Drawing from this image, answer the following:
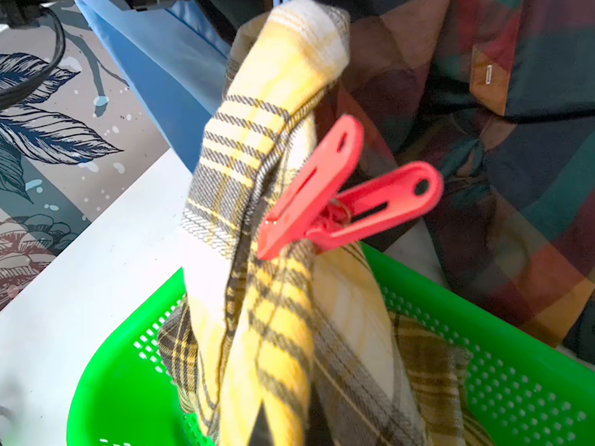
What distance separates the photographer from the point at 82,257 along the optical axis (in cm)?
61.7

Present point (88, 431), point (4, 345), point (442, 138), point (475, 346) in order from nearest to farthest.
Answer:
point (475, 346), point (88, 431), point (442, 138), point (4, 345)

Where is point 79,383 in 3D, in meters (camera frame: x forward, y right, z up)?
(0.324, -0.194, -0.132)

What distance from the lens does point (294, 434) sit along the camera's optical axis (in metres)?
0.070

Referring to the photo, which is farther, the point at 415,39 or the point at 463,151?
the point at 463,151

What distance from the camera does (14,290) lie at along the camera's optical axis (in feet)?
2.174

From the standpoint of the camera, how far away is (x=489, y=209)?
353 millimetres

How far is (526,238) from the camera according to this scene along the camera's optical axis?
12.16 inches

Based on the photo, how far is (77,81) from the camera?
659 millimetres

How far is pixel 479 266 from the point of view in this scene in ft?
1.130

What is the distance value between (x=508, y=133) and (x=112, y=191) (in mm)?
732

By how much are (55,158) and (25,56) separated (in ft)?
0.567

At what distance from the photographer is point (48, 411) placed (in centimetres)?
44.1

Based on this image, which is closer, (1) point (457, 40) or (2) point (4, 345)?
(1) point (457, 40)

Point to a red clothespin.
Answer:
(343,197)

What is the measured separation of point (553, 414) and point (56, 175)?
784 mm

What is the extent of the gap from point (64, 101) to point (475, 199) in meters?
0.713

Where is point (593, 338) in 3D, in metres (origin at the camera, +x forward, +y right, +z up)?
(0.299, 0.234, -0.084)
